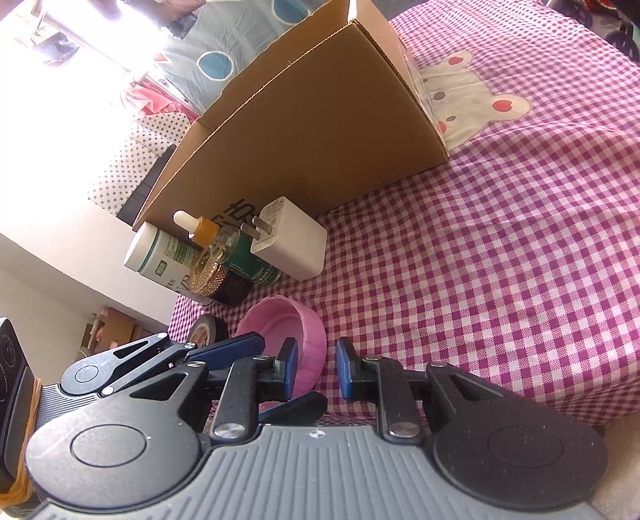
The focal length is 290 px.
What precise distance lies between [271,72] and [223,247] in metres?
0.254

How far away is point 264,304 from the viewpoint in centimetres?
18.1

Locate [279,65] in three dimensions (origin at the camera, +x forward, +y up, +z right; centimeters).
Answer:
(30.4, 25.8, -4.9)

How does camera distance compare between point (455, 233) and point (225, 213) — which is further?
point (225, 213)

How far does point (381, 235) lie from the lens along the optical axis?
191 millimetres

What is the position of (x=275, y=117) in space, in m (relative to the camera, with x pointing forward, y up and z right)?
(0.159, 0.093, -0.026)

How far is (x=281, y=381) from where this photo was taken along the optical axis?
0.094 meters

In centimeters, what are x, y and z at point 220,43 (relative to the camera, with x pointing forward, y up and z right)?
(118.6, 122.9, -52.3)

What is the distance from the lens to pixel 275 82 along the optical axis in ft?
0.450

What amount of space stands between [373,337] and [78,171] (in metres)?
1.264

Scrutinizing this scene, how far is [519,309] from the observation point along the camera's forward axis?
0.113m

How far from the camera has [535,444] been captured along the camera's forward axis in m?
0.043

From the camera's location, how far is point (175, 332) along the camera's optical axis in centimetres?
35.2

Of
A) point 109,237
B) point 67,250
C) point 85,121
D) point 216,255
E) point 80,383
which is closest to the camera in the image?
point 80,383

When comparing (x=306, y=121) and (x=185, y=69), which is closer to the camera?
(x=306, y=121)

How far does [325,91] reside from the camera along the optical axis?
14.1cm

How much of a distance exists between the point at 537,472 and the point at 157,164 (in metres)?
1.396

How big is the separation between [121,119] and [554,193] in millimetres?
2098

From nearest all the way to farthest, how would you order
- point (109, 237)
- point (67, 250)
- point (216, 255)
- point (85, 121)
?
point (216, 255)
point (67, 250)
point (109, 237)
point (85, 121)

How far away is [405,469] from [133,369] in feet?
0.550

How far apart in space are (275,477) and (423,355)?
0.111 m

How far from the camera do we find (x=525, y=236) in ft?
0.403

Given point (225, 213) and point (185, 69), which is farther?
point (185, 69)
